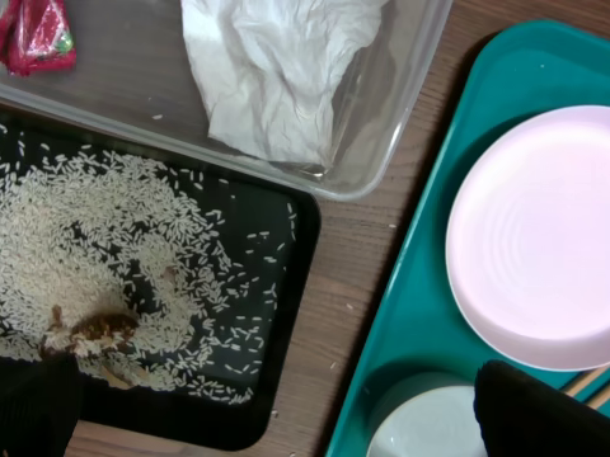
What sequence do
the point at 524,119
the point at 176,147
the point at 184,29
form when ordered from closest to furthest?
1. the point at 184,29
2. the point at 176,147
3. the point at 524,119

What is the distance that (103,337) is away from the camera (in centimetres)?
27.4

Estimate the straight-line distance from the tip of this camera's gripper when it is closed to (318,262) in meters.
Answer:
0.21

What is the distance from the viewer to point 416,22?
0.949 ft

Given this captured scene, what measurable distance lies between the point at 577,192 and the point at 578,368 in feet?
0.42

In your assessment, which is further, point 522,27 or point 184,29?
point 522,27

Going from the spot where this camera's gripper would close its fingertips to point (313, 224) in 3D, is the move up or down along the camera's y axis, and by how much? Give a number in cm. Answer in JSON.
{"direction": "up", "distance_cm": 3.7}

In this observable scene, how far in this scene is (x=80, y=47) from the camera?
10.72 inches

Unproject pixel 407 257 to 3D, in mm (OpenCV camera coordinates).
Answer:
(74, 21, 305)

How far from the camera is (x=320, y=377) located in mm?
319

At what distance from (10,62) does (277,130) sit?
0.17 meters

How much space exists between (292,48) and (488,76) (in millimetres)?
145

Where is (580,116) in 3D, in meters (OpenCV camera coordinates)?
(0.190, -0.078, 0.294)

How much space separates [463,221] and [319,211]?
0.339ft

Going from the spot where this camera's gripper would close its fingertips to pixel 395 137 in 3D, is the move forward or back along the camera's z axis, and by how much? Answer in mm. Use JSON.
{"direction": "forward", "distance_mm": 105}

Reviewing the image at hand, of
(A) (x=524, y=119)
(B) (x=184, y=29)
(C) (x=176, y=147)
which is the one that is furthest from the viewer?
(A) (x=524, y=119)

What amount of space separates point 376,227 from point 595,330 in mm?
185

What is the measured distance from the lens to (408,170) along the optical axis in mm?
305

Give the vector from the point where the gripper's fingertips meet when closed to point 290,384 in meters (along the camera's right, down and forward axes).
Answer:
(-0.005, 0.086, 0.223)

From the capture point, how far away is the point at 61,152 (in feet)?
0.91

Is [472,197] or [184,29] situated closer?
[184,29]

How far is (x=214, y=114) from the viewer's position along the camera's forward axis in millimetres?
271

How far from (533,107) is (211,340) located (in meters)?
0.29

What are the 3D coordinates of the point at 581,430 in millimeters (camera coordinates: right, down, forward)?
(43, 32, 67)

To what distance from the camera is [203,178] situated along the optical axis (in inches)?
11.38

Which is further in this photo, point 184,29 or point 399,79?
point 399,79

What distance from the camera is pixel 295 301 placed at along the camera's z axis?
30.4 centimetres
